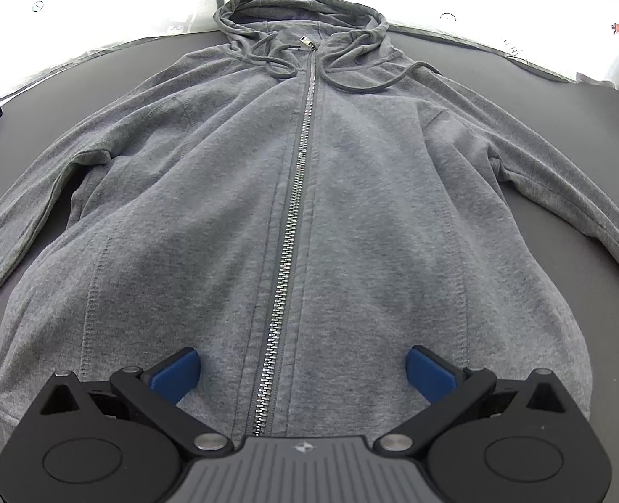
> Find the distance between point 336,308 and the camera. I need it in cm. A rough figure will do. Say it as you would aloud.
Sixteen centimetres.
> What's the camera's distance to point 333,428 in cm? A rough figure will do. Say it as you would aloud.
Twelve centimetres.
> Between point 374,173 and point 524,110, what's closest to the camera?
Point 374,173.
